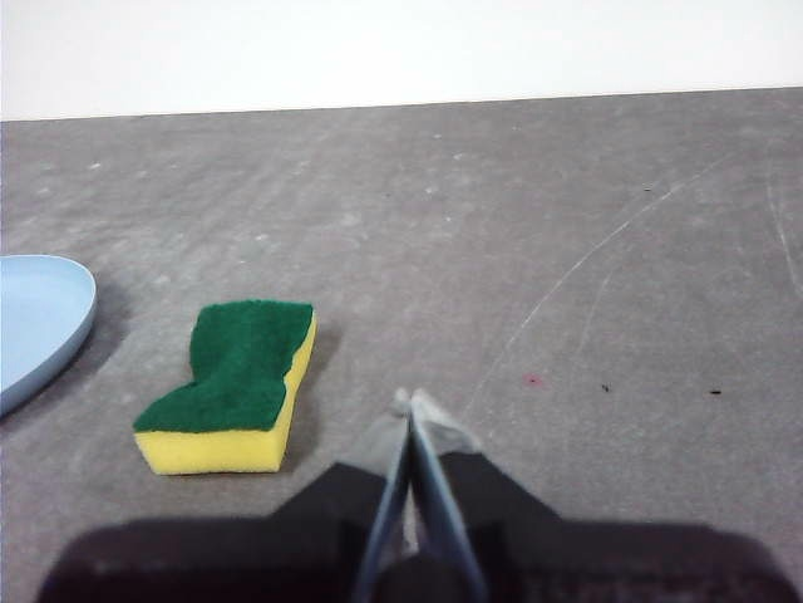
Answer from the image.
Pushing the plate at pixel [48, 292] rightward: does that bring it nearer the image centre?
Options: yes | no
yes
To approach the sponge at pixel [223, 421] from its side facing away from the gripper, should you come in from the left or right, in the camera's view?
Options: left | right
left
